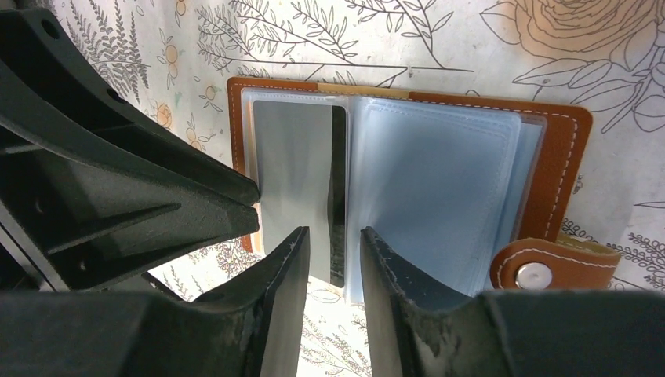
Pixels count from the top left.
<question>For point (160, 88) and point (299, 89), whose distance to the camera is larger?</question>
<answer>Point (160, 88)</answer>
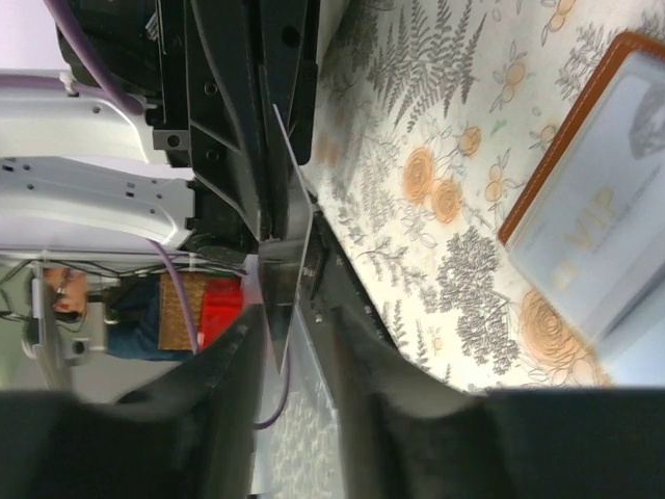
<question>For point (629, 296) and point (546, 266), whose distance to the camera is larger?</question>
<answer>Point (546, 266)</answer>
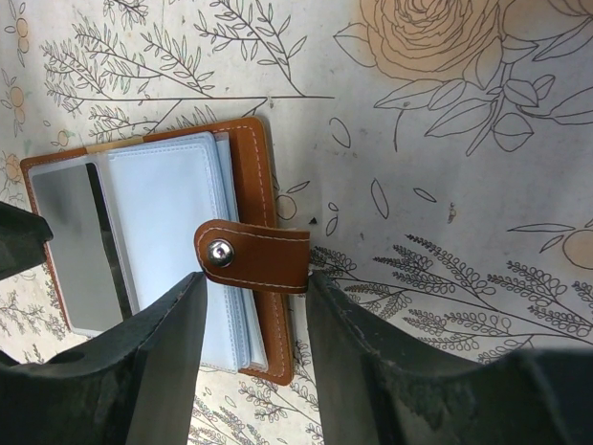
<question>For point (1, 176) and point (168, 298), whose distance to the camera is larger?</question>
<answer>Point (1, 176)</answer>
